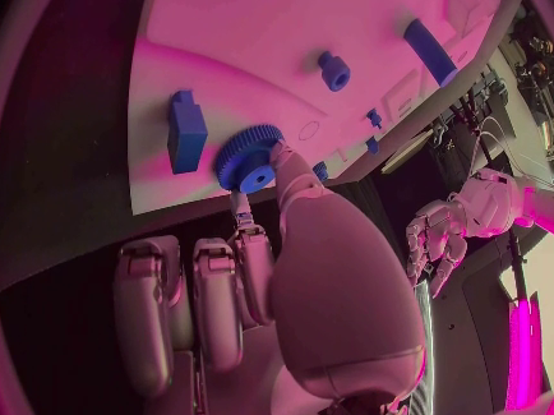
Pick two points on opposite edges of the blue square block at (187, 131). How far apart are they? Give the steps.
True size ~ 3.3 cm
Edge pixels: (187, 91), (187, 173)
Apparent size = 173 - 91 = 82 px
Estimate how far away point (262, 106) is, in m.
0.103
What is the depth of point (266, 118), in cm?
11.4
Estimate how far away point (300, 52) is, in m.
0.073
